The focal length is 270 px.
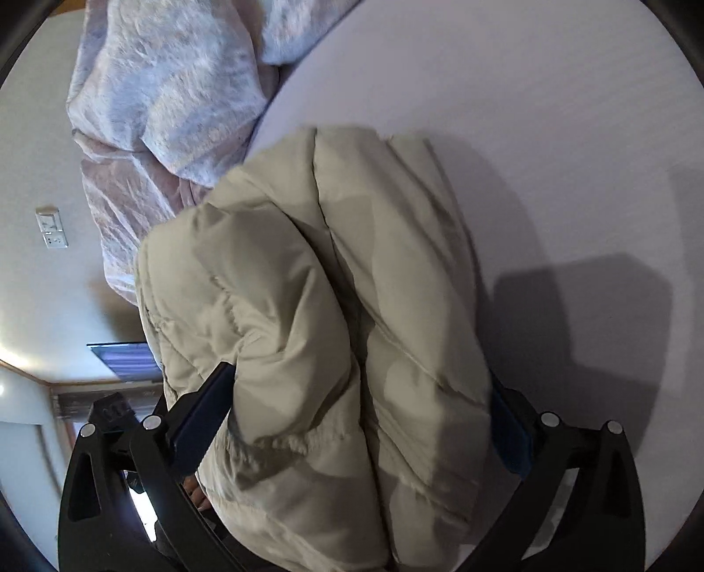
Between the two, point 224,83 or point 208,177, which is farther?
point 208,177

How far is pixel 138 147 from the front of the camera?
10.79 inches

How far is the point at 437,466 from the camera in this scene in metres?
0.07

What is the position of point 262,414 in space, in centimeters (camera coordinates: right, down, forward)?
(-3.1, 4.4, 8.3)

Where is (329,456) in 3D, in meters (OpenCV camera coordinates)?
(-0.007, 0.058, 0.080)

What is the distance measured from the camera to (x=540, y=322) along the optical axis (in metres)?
0.08

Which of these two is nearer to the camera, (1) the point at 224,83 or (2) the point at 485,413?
(2) the point at 485,413

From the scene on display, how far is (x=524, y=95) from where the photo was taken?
7.6 centimetres

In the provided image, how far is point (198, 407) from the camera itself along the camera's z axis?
0.07m

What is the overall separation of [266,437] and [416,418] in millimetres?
50

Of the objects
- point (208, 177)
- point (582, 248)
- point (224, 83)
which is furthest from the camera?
point (208, 177)

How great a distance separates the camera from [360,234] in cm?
9.1

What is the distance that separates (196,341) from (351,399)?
0.08 m

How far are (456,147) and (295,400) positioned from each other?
12.2 centimetres

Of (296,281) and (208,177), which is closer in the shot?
(296,281)

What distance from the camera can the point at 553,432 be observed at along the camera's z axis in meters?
0.05

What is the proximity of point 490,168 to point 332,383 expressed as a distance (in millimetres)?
104

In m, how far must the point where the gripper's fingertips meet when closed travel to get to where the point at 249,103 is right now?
0.28

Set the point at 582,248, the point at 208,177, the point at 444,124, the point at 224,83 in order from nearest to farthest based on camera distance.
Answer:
the point at 582,248, the point at 444,124, the point at 224,83, the point at 208,177

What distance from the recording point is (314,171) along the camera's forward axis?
0.10 metres

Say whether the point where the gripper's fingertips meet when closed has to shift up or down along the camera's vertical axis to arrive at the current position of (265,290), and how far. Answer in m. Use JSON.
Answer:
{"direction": "up", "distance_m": 0.035}

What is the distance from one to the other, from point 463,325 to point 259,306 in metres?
0.07

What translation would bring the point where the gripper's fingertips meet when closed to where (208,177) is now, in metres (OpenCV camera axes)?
(-0.196, -0.186, 0.183)

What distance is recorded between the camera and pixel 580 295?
0.07 m

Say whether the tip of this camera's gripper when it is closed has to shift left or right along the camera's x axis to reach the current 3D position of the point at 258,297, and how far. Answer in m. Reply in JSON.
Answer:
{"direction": "left", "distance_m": 0.033}

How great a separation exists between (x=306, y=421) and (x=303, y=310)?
0.04 meters

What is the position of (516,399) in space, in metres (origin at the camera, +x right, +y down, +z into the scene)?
(0.055, 0.037, 0.072)
